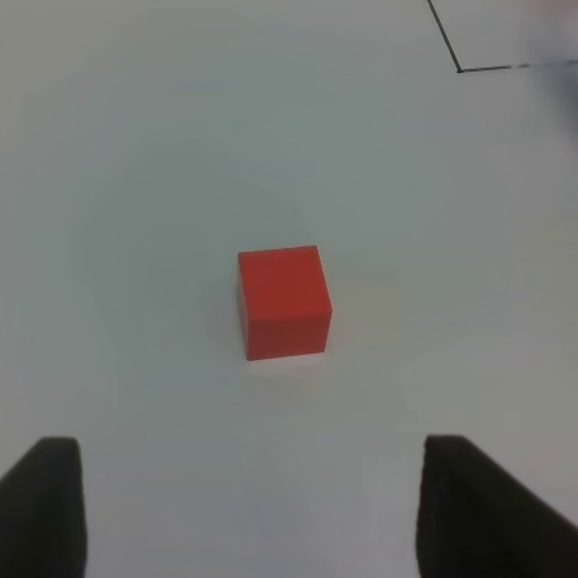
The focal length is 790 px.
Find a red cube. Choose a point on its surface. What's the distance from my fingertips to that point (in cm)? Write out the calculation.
Where the fingertips would meet: pixel (259, 462), depth ≈ 12.4 cm
Red cube: pixel (282, 302), depth ≈ 35.2 cm
Ahead = object depth − fingertip depth = 35.2 − 12.4 = 22.8 cm
Right of the fingertips ≈ 1.6 cm
Down from the fingertips ≈ -1.6 cm
Straight-line distance = √(ahead² + right² + down²) = √(22.8² + 1.6² + (-1.6)²) = 22.9 cm
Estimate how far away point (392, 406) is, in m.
0.364
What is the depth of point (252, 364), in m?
0.377
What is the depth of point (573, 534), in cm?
9.2
